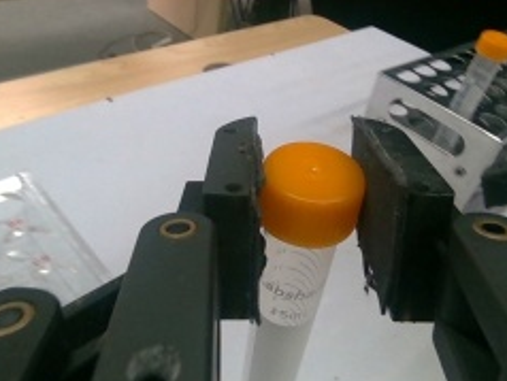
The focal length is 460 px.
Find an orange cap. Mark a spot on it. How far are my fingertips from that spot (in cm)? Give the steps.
Where the fingertips would meet: pixel (298, 159), depth ≈ 11.2 cm
Orange cap: pixel (312, 192), depth ≈ 8.7 cm
Forward = object depth − fingertip depth = 8.7 − 11.2 = -2.5 cm
Right of the fingertips ≈ 0.0 cm
Down from the fingertips ≈ 0.6 cm
Total distance = √(forward² + right² + down²) = √((-2.5)² + 0.0² + 0.6²) = 2.6 cm
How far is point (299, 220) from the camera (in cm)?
8.9
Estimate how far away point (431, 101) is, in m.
0.33
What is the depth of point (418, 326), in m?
0.26
